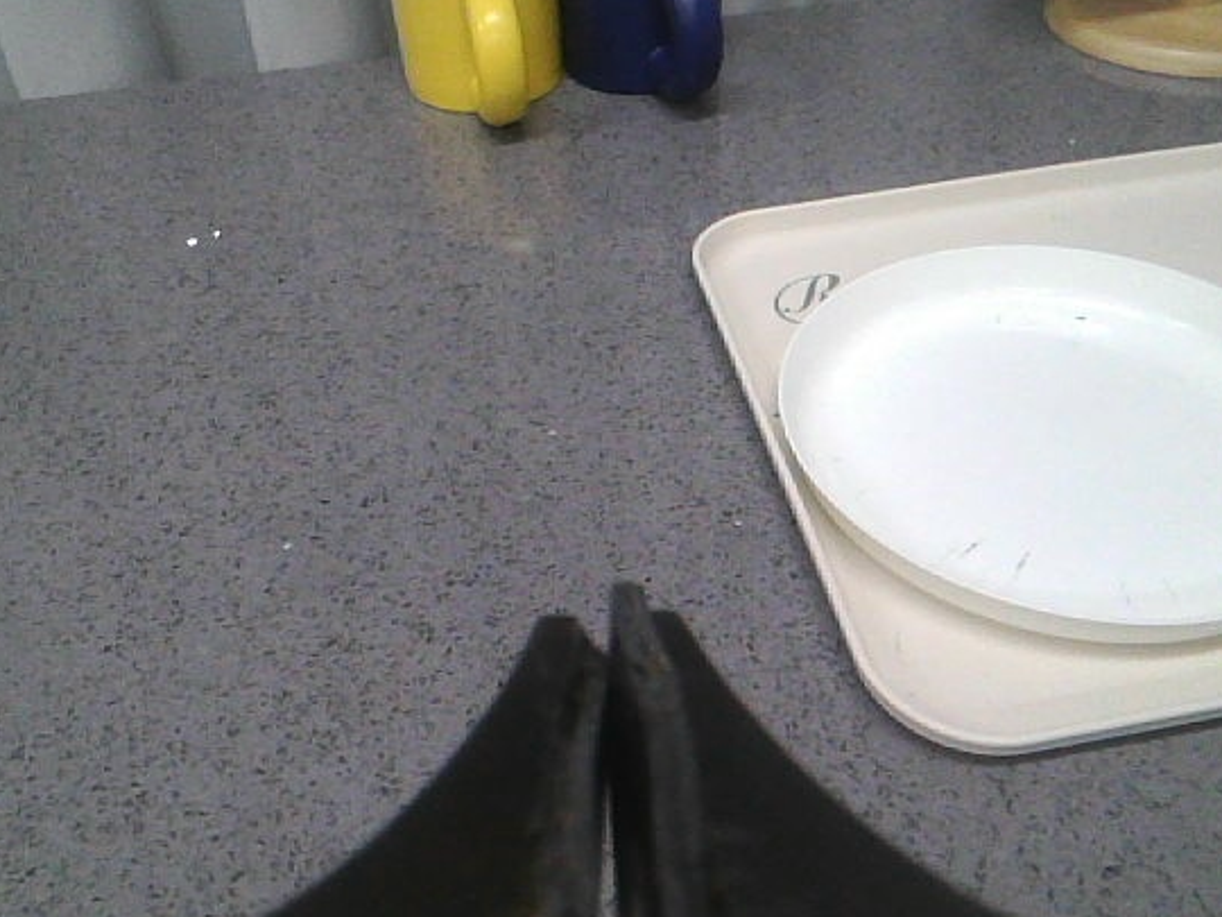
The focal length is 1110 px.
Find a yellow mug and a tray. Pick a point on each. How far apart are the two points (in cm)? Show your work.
Yellow mug: pixel (474, 5), depth ≈ 52.9 cm
Tray: pixel (976, 684), depth ≈ 30.9 cm
Offset across the image ≈ 31.9 cm
Depth offset = 52.9 - 30.9 = 22.0 cm
Distance = √(offset across the image² + depth offset²) = √(31.9² + 22.0²) = 38.8 cm
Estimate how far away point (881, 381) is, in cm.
40.5
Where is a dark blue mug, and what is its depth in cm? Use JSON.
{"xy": [639, 1], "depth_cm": 55.8}
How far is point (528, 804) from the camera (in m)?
0.08
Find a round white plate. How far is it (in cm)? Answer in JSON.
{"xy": [1071, 440], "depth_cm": 37.6}
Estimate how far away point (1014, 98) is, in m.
0.57
